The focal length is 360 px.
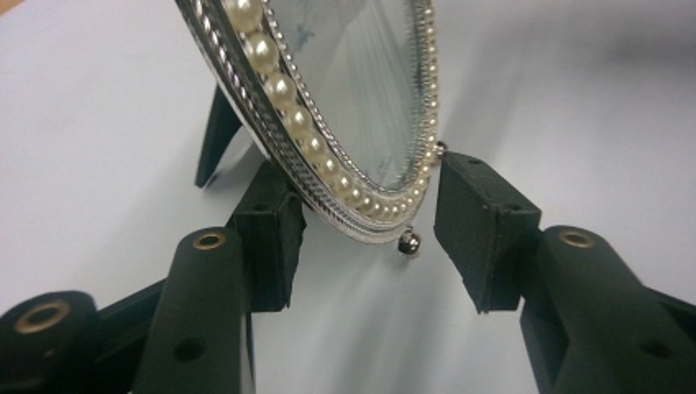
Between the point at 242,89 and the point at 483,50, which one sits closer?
the point at 242,89

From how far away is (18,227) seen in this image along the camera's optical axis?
0.179 meters

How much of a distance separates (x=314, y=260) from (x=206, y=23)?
0.372ft

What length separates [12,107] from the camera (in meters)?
0.228

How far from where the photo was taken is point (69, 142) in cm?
20.8

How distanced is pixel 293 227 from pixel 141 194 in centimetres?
13.7

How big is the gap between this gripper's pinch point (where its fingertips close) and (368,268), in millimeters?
62

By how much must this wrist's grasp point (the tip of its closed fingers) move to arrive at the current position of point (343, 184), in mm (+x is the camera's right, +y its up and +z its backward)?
(-6, -2, 19)

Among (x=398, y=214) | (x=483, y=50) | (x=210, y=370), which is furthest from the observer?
(x=483, y=50)

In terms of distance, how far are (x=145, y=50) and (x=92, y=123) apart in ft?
0.238

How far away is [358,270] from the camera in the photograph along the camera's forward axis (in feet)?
0.516

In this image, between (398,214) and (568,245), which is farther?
(398,214)

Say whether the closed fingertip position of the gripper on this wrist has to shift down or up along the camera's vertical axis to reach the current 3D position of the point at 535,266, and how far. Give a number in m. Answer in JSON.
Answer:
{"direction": "down", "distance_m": 0.019}

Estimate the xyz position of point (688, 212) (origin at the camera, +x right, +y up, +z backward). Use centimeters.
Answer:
(15.6, -0.7, -16.2)

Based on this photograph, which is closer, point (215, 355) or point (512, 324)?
point (215, 355)

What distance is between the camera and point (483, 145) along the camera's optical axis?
191 millimetres

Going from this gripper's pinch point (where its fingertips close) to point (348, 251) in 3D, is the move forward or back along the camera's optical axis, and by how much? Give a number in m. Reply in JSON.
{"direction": "forward", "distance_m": 0.055}

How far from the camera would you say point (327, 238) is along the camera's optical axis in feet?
0.546

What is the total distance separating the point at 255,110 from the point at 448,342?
0.116 meters

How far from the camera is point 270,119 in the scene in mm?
75

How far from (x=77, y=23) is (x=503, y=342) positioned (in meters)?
0.363

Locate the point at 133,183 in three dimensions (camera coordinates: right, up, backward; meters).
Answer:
(-0.115, 0.008, -0.189)

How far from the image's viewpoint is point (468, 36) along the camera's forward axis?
0.243 meters

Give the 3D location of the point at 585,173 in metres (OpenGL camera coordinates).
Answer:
(0.119, 0.012, -0.178)

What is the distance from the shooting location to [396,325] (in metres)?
0.144

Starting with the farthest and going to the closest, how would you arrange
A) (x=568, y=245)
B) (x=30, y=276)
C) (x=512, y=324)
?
(x=30, y=276) > (x=512, y=324) > (x=568, y=245)

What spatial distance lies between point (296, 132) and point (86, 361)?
5.5 cm
